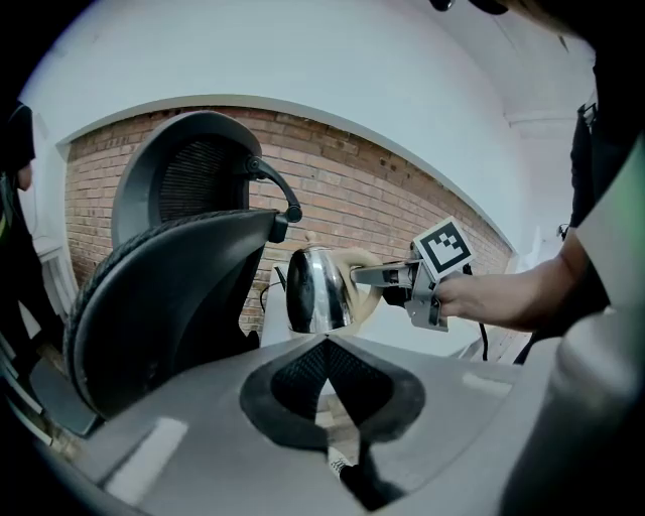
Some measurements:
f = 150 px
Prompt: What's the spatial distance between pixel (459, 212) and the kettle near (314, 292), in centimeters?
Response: Roughly 141.9cm in a straight line.

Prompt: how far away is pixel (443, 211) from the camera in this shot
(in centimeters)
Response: It's 93.3cm away.

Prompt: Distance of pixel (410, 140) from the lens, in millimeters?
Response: Roughly 581mm.

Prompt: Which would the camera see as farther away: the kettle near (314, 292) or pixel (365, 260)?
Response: Pixel (365, 260), by depth.

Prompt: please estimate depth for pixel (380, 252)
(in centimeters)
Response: Approximately 88.4cm.

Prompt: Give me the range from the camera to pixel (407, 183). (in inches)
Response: Close to 31.2in.

